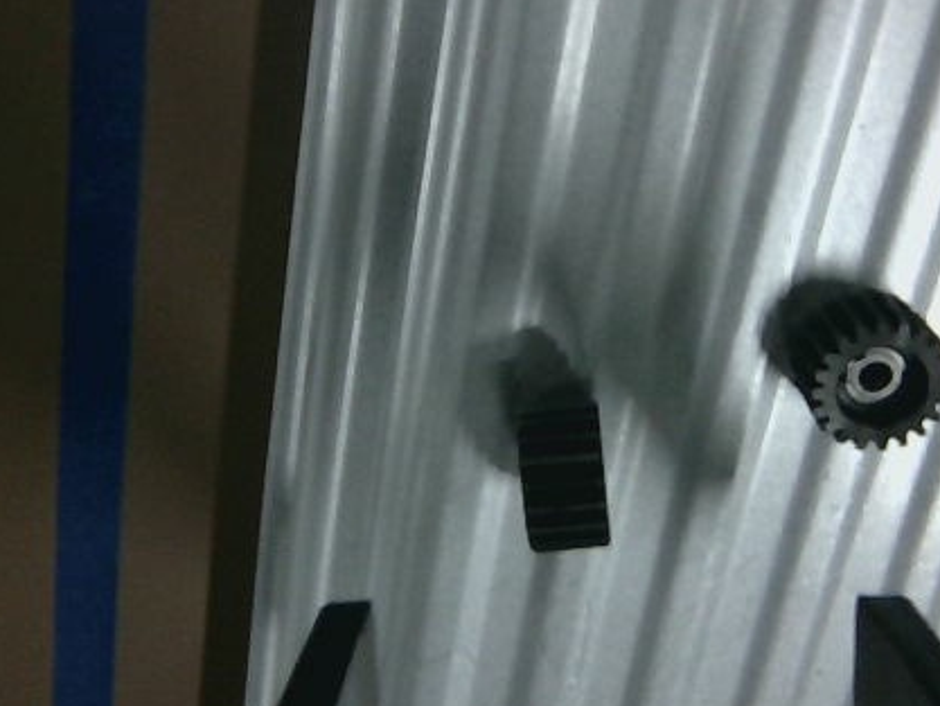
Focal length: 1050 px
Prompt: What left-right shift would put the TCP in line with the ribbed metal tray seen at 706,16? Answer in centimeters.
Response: Approximately 1.2 centimetres to the right.

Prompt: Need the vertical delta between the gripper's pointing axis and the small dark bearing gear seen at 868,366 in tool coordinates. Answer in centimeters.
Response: Just 4.3 centimetres up.

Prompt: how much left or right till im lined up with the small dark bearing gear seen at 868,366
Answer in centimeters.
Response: About 3.7 centimetres to the right, I think.

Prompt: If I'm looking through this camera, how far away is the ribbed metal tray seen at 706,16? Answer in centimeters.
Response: 14.5 centimetres.

